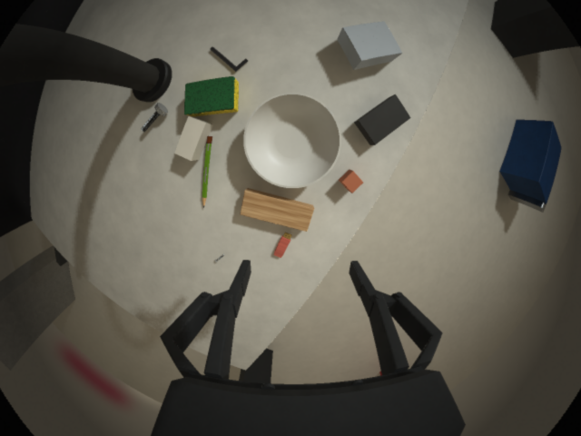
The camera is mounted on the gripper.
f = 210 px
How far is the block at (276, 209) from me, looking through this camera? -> 34.5 centimetres
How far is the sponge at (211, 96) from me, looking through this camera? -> 27.5 centimetres
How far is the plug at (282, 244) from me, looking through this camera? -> 38.4 centimetres
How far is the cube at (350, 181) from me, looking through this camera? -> 32.7 centimetres
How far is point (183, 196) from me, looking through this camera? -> 36.3 centimetres
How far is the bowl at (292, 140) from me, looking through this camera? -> 32.9 centimetres
